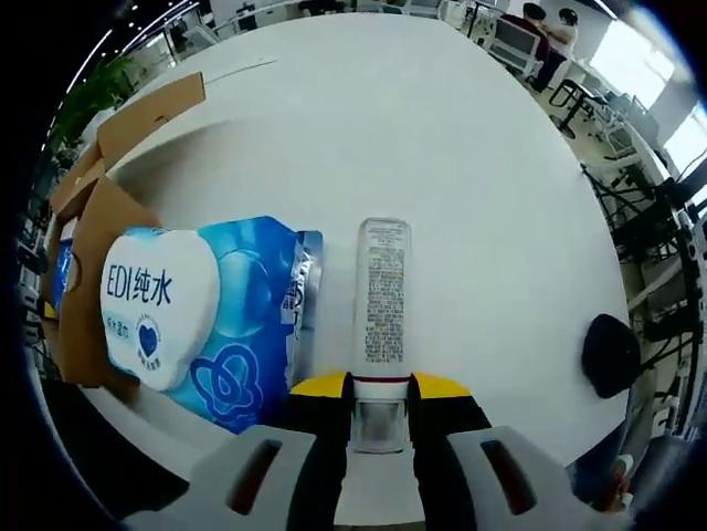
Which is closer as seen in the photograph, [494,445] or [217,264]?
[494,445]

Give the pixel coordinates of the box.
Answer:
(94, 238)

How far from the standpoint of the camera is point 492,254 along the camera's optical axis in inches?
5.97

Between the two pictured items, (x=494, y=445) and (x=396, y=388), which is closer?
(x=494, y=445)

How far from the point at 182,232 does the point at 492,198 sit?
208 millimetres

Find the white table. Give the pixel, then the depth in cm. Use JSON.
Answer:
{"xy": [442, 133], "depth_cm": 18.9}

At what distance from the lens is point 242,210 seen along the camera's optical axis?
6.17 inches

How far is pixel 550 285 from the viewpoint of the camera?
5.75 inches

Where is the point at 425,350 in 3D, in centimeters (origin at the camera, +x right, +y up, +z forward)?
(3.2, -4.7, 13.2)

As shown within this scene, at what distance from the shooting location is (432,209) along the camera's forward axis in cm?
16.0

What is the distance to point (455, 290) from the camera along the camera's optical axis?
14.3cm

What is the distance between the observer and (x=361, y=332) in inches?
3.82

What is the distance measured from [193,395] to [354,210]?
0.479 feet

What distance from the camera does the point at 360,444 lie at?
0.088 metres

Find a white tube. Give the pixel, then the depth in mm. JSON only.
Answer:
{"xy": [382, 293], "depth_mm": 100}

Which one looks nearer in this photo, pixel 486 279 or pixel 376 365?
pixel 376 365

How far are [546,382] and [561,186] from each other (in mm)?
202

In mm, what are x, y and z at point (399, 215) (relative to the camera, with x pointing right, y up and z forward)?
(19, 39, 158)

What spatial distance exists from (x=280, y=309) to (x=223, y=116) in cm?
27.8

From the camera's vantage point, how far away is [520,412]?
0.117m
